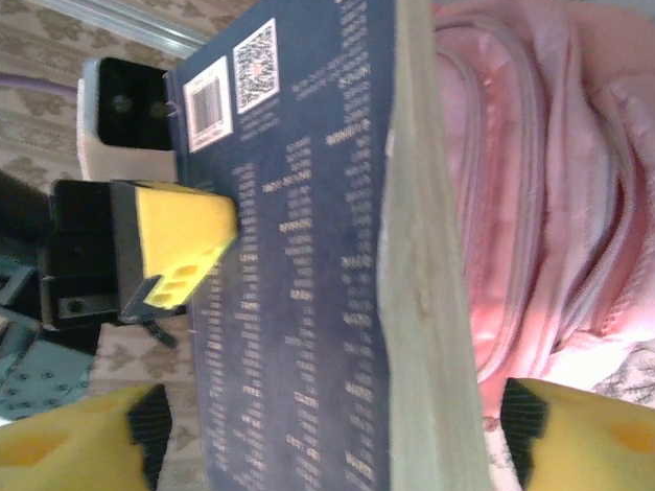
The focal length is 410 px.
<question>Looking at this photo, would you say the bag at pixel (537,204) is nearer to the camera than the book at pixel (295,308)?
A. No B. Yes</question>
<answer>A.</answer>
